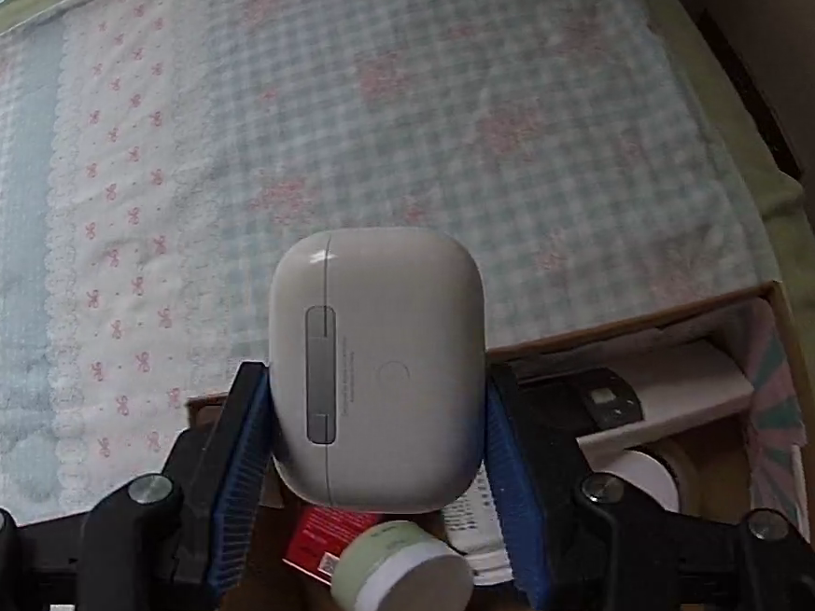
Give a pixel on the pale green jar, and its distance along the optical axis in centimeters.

[403, 582], 25.1 centimeters

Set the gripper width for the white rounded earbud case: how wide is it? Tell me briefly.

It's about 4.1 centimeters across.

